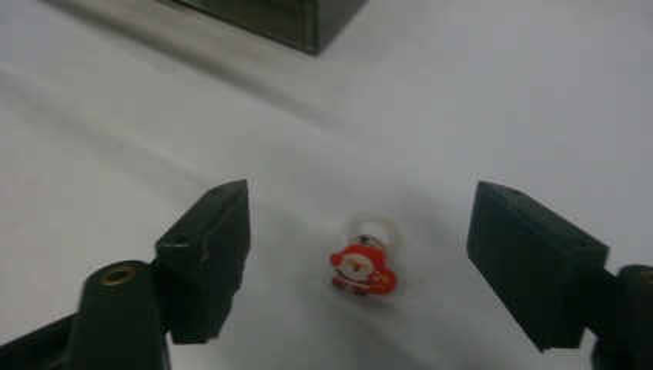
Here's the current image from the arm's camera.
- What depth would a depth sensor at the camera report for the spot at pixel (x=76, y=211)?
- About 0.145 metres.
- What depth would a depth sensor at the camera report for the spot at pixel (x=116, y=71)?
- About 0.189 metres.
- What depth would a depth sensor at the camera report for the spot at pixel (x=644, y=156)?
- About 0.161 metres.
- What depth would a depth sensor at the camera report for the spot at pixel (x=456, y=216)?
- About 0.145 metres.
- What depth would a depth sensor at the camera report for the spot at pixel (x=284, y=20)?
- About 0.186 metres.
- What depth would a depth sensor at the camera report for the spot at pixel (x=367, y=281)?
- About 0.121 metres.
